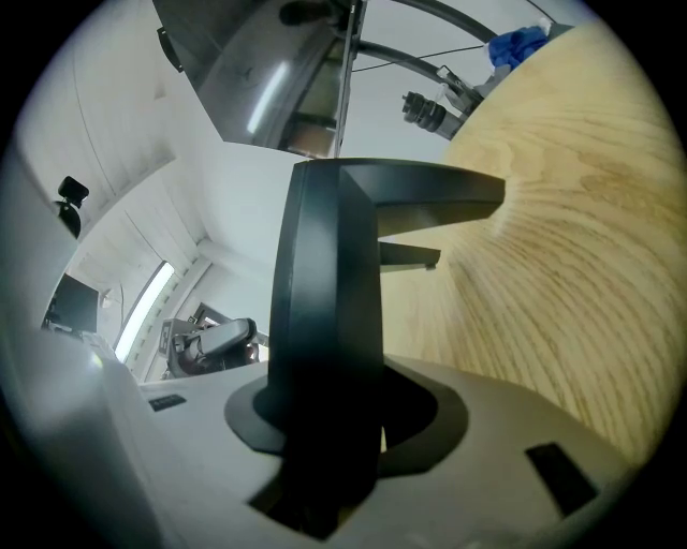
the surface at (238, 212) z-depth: 135 centimetres.
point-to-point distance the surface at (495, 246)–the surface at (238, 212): 180 centimetres.
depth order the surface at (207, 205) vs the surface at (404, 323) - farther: The surface at (207, 205).
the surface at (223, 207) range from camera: 134 centimetres.
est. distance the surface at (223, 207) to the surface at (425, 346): 192 centimetres.
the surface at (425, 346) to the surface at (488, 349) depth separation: 5 centimetres.
